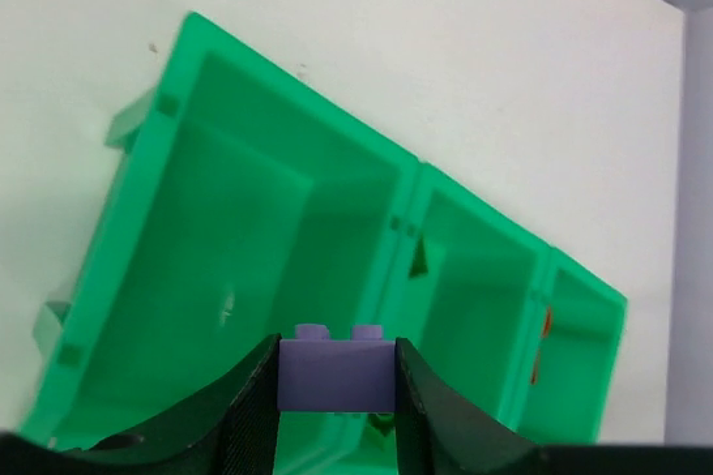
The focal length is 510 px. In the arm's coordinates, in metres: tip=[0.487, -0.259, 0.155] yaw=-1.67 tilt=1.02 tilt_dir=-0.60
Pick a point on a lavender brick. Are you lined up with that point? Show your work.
Lavender brick: pixel (337, 371)
Where the gripper would land, going straight down: (338, 344)
Error right in the image ~ -0.009 m
Error up in the image ~ -0.004 m
Image right, in the arm's axes = (cos(yaw), sin(yaw)) = (cos(-1.67), sin(-1.67)) = (-0.099, -0.995)
Image up, in the arm's axes = (-sin(yaw), cos(yaw)) = (0.995, -0.099)
Move = error right * image right + error up * image up = -0.009 * (-0.099, -0.995) + (-0.004) * (0.995, -0.099) = (-0.003, 0.009) m
Target = tip + move = (0.487, -0.259) + (-0.003, 0.009) = (0.484, -0.250) m
Length of the move = sqrt((-0.003)**2 + 0.009**2) = 0.009 m
Lined up (within 0.02 m)? 0.009 < 0.02, so yes
